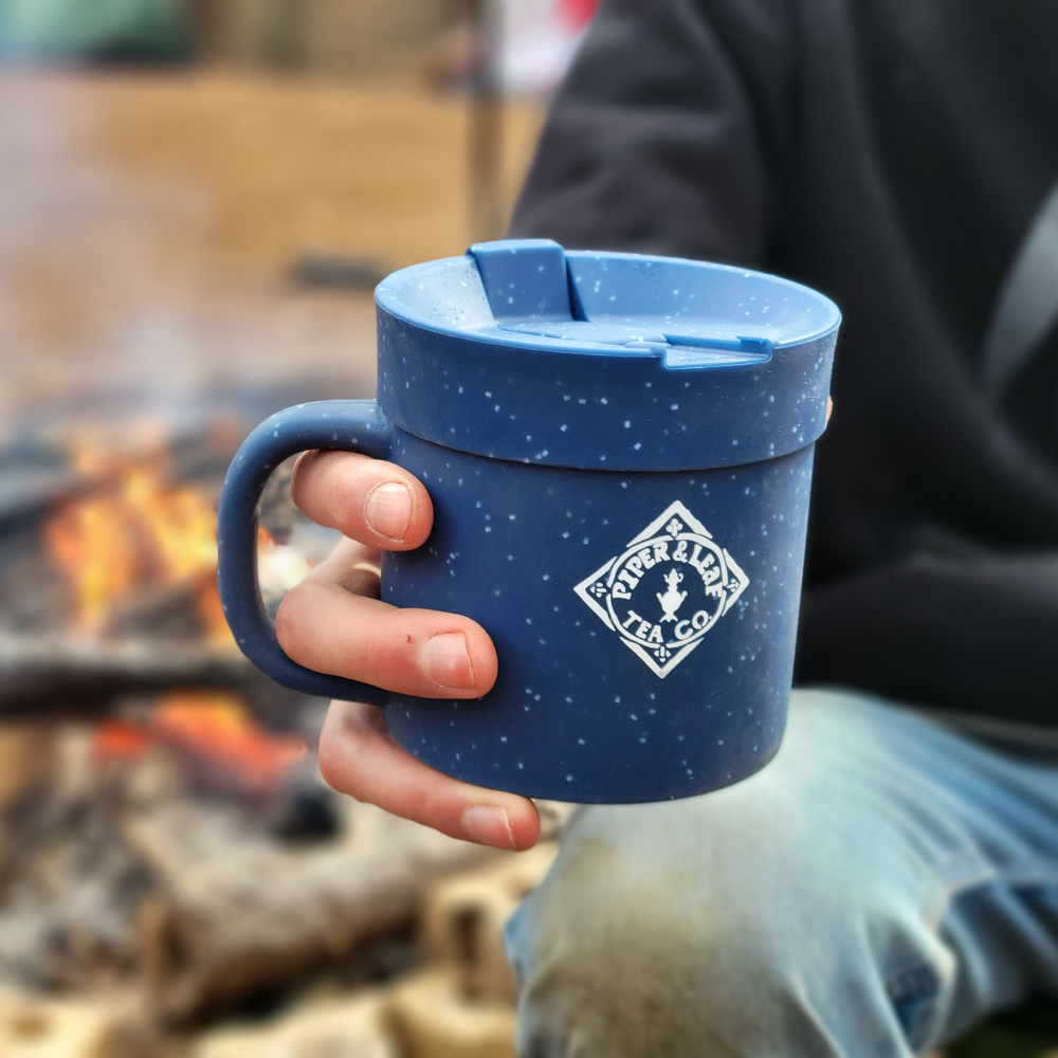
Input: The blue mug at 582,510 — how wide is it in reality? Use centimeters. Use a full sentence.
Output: The real width of the blue mug at 582,510 is roughly 11.5 centimeters.
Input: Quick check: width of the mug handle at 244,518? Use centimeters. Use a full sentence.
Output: The mug handle at 244,518 has a width of 3.7 centimeters.
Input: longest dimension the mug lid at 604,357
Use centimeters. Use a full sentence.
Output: The length of the mug lid at 604,357 is about 8.8 centimeters.
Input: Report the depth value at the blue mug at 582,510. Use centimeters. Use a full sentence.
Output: Measured from the camera, the blue mug at 582,510 is 38.3 centimeters away.
